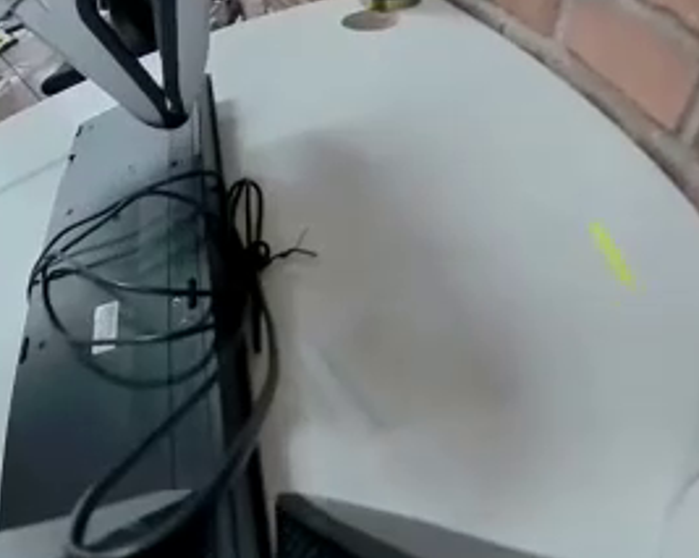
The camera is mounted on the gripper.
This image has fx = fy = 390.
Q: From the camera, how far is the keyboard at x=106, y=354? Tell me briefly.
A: 14.8 centimetres or so.
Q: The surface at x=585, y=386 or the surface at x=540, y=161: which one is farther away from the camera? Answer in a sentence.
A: The surface at x=540, y=161 is further.
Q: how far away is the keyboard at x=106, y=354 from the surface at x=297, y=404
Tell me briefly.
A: 8.7 centimetres or so.
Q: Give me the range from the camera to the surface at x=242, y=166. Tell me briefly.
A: Somewhere near 25.0 centimetres.
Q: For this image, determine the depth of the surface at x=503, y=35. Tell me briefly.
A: Roughly 33.3 centimetres.
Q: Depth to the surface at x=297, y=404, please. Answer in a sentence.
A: It's roughly 16.2 centimetres from the lens.
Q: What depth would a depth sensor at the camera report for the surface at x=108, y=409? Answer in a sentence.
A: Its depth is about 13.6 centimetres.
